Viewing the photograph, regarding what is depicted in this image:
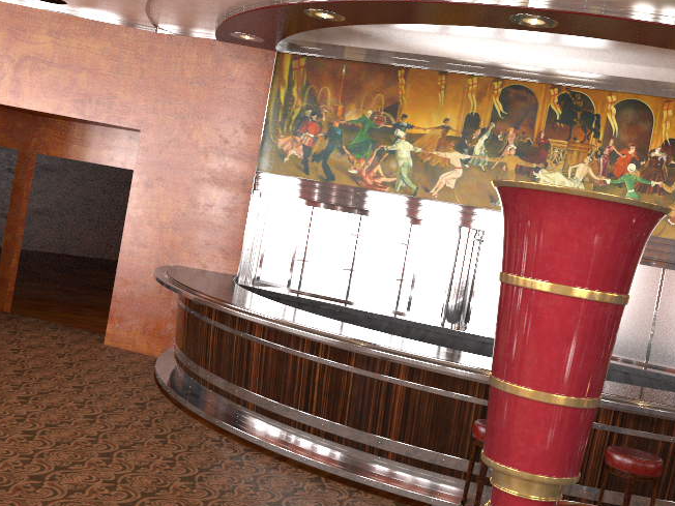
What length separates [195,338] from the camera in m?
8.22

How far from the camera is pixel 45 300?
13235mm

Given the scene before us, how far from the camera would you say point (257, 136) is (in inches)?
396

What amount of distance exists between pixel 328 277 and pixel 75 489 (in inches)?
193

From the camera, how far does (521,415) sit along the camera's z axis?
194 centimetres

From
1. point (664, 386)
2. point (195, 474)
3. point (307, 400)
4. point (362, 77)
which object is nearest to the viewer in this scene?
point (195, 474)

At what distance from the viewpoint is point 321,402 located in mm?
6882

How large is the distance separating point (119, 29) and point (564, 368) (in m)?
9.19

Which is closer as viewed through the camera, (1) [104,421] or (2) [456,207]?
(1) [104,421]

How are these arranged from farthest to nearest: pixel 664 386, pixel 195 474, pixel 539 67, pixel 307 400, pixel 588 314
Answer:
pixel 539 67
pixel 664 386
pixel 307 400
pixel 195 474
pixel 588 314

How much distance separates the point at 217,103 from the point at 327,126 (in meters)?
1.25

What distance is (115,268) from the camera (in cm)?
1965

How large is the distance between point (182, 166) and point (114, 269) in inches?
387

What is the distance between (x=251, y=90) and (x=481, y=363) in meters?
4.84

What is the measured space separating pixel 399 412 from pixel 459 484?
25.6 inches

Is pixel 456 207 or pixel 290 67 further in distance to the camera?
pixel 290 67

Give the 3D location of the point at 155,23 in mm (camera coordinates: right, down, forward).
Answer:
(-1976, -2500, 9956)

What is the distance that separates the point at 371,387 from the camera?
21.8 ft

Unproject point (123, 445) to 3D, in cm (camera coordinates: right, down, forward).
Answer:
(-153, 138, 659)

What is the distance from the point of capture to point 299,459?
22.3ft

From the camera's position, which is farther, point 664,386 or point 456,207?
point 456,207

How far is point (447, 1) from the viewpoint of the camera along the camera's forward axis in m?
6.62

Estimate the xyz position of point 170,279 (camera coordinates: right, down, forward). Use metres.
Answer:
(-1.55, 0.25, 8.53)
